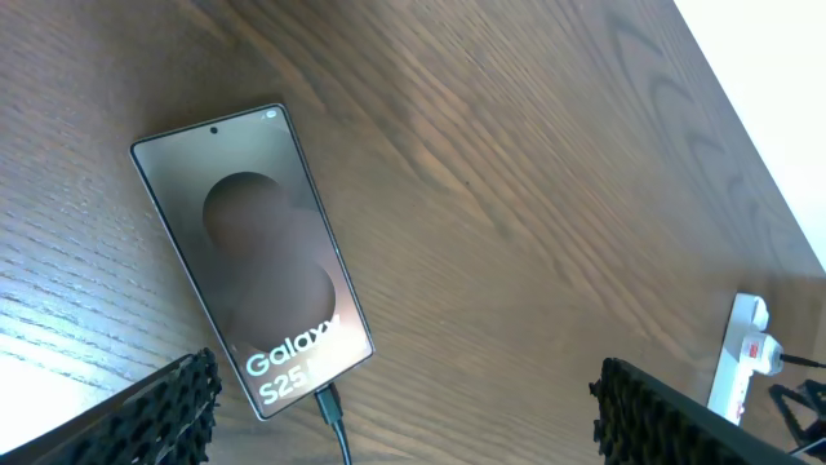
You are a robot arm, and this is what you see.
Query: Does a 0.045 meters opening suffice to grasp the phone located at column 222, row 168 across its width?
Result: Nope.
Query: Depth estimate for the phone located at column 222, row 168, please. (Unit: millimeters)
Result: The phone located at column 222, row 168 lies at roughly 214 millimeters from the camera.
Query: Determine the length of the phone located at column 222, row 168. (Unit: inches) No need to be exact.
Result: Measured along its longest side, the phone located at column 222, row 168 is about 6 inches.
